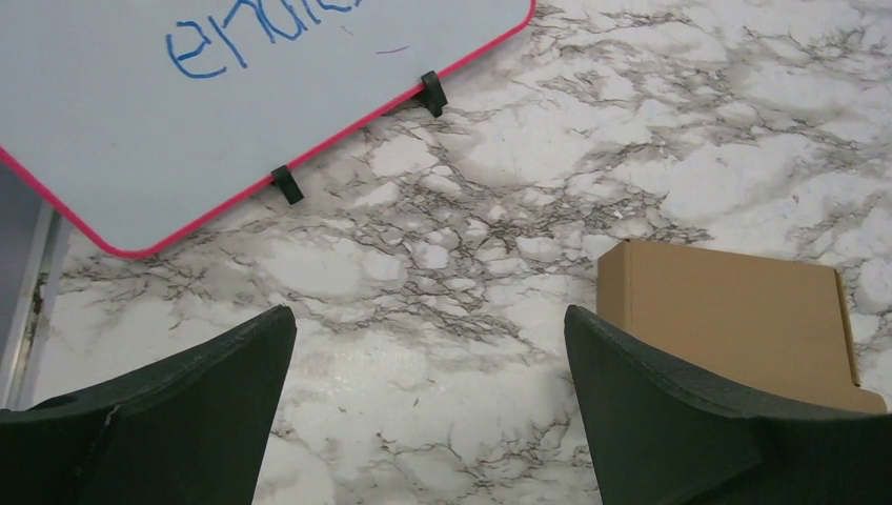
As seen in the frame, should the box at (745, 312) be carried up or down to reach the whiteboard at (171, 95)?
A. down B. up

B.

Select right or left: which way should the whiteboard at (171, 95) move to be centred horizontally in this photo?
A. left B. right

B.

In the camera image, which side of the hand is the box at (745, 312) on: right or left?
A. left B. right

B.

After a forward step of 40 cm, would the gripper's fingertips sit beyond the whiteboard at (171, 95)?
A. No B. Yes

B.

